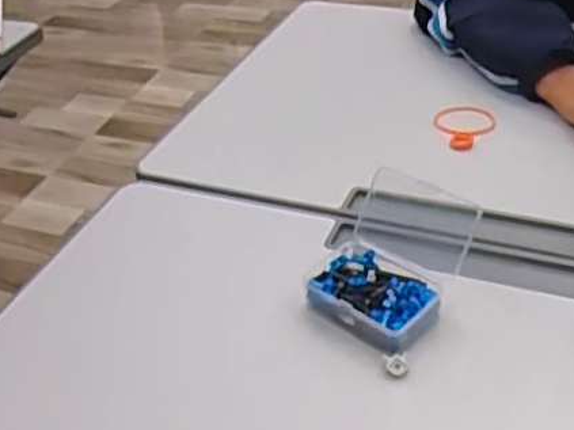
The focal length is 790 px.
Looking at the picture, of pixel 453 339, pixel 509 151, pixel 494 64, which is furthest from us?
pixel 494 64

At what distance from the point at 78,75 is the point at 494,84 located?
167.1 cm

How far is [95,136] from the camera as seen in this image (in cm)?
201.3

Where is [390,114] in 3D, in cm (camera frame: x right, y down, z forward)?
(10.9, -10.7, 83.5)

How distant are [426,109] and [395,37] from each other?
196 mm

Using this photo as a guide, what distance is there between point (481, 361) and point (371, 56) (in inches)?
19.26

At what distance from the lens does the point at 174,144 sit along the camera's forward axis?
0.804 metres

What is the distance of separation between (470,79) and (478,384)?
1.432 feet

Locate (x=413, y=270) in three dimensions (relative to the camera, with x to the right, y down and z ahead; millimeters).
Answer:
(98, 43, 614)

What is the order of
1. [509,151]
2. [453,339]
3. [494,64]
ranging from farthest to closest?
[494,64], [509,151], [453,339]

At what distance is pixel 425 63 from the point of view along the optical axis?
92.8cm

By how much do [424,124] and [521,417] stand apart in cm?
36.8

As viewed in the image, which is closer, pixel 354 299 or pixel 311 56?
pixel 354 299

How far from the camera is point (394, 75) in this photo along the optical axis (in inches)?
35.55

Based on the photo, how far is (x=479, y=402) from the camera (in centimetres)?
54.4

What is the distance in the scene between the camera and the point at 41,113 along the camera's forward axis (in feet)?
6.950

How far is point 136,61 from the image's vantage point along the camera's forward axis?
2384 mm

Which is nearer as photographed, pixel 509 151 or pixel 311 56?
pixel 509 151

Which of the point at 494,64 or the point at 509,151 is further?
the point at 494,64

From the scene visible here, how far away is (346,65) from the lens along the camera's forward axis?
930 millimetres

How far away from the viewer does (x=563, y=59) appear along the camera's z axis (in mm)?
844

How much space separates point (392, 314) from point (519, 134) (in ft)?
0.997

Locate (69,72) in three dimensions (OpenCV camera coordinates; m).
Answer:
(-0.631, -0.415, 2.271)
